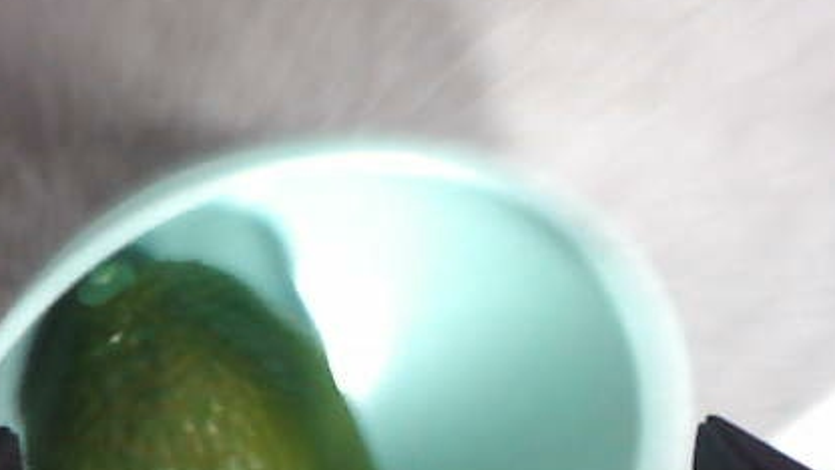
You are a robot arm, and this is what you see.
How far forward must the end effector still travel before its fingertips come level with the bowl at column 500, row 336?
2.3 inches more.

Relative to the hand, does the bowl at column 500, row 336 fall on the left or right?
Pretty sure it's right.

